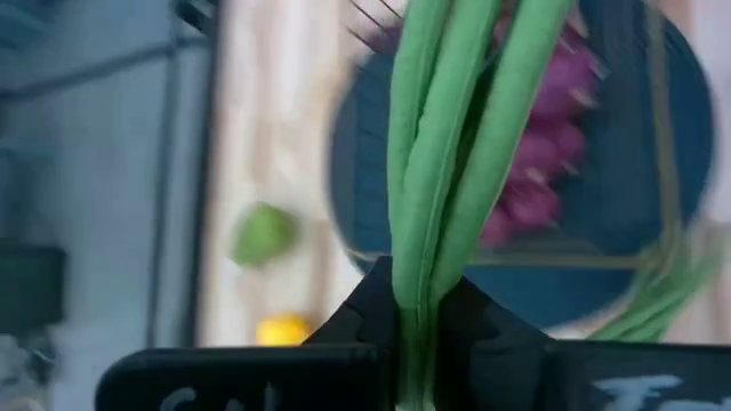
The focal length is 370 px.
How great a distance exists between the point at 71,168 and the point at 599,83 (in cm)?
272.2

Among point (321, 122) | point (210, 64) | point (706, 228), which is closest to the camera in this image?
point (706, 228)

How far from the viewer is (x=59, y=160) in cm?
225.0

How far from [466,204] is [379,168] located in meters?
0.367

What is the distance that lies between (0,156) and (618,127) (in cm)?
348.9

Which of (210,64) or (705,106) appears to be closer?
(705,106)

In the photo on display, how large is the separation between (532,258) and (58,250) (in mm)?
2782

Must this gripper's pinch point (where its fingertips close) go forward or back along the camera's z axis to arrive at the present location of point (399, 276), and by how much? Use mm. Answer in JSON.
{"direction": "back", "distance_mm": 23}

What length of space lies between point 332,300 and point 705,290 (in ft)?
1.169

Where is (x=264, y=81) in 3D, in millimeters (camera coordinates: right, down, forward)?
(-155, -190, 548)

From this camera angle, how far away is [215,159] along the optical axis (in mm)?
574

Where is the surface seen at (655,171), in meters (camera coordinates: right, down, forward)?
(0.248, -0.032, 0.318)

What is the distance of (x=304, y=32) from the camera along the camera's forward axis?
523 millimetres

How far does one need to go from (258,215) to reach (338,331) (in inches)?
16.15

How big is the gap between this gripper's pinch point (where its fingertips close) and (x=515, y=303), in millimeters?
290

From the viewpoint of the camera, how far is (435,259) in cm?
8.2

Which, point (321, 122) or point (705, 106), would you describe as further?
point (321, 122)

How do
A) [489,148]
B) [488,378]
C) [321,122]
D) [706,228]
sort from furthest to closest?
[321,122] > [706,228] > [489,148] > [488,378]

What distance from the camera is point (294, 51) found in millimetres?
527

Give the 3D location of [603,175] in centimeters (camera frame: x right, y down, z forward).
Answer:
(21.4, -3.1, 33.4)

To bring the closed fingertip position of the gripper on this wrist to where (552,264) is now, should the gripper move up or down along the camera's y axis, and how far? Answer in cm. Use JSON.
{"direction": "down", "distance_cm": 3.3}

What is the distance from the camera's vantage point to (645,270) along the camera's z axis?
313 millimetres

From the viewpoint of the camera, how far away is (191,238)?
55.8 centimetres

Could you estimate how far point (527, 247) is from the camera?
1.175 ft

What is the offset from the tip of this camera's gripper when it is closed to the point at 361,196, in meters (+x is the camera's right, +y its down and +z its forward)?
(-0.019, -0.034, 0.340)

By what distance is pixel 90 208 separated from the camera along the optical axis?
208.8 centimetres
